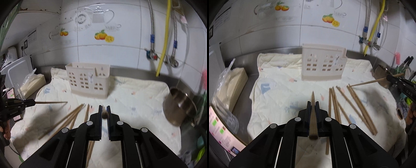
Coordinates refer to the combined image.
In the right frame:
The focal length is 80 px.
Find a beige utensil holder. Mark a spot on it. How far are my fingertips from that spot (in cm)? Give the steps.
Where the fingertips would meet: at (313, 104), depth ≈ 13.1 cm
Beige utensil holder: at (323, 64), depth ≈ 29.8 cm
Forward = object depth - fingertip depth = 29.8 - 13.1 = 16.7 cm
Right of the fingertips ≈ 3.8 cm
Down from the fingertips ≈ -10.6 cm
Straight-line distance = sqrt(forward^2 + right^2 + down^2) = sqrt(16.7^2 + 3.8^2 + (-10.6)^2) = 20.1 cm
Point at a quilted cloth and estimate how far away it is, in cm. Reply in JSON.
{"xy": [276, 82], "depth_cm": 29.7}
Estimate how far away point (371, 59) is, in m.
0.498
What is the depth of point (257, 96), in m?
0.229
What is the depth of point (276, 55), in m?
0.311
